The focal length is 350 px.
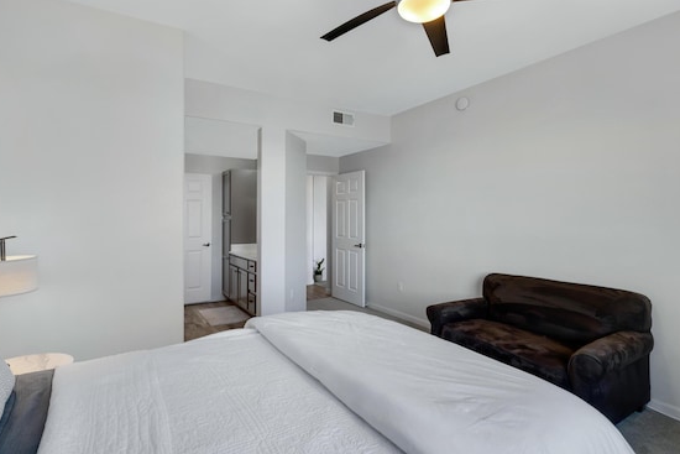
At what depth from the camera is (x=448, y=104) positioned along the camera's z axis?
3.98 metres

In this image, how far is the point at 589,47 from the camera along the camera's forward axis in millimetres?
2816

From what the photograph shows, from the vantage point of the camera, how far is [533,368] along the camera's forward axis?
2.35 metres

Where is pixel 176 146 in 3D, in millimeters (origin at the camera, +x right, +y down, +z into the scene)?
(-1192, -585, 2563)

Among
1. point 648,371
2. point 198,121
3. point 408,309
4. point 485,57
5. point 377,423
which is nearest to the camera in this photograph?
point 377,423

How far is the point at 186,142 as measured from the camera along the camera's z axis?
4.60 metres

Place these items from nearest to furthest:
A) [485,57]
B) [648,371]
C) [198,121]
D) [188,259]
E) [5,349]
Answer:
1. [5,349]
2. [648,371]
3. [485,57]
4. [198,121]
5. [188,259]

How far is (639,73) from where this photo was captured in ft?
8.46

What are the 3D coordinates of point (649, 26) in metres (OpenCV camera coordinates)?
(2.20, -1.42, 2.52)

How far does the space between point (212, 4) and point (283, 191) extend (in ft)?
6.70

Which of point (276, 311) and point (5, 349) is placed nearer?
point (5, 349)

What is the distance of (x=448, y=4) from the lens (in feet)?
5.52

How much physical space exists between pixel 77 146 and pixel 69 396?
5.62 ft

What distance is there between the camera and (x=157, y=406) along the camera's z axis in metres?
1.18

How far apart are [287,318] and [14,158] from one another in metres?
1.91

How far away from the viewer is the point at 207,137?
14.2 ft

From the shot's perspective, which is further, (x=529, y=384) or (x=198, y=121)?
(x=198, y=121)

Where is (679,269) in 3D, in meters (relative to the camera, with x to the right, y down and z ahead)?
(2.29, 0.28, 2.42)

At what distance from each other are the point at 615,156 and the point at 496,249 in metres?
1.24

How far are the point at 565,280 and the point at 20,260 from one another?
3.72 meters

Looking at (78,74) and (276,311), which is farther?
(276,311)

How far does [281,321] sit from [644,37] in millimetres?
3191

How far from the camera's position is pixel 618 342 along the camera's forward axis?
2.24 metres
